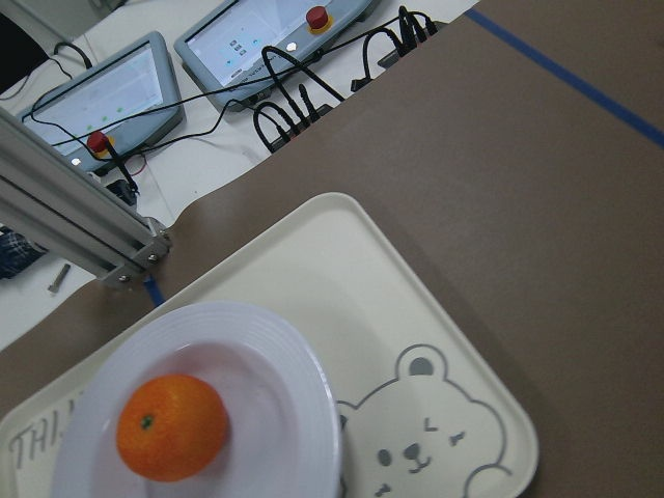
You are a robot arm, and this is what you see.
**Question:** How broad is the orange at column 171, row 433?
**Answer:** The orange at column 171, row 433 has a width of 69 millimetres.

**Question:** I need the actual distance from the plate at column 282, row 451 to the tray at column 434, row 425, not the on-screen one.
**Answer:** The actual distance between the plate at column 282, row 451 and the tray at column 434, row 425 is close to 107 millimetres.

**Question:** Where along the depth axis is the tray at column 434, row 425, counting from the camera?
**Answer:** Along the camera's viewing axis, the tray at column 434, row 425 is 310 millimetres out.

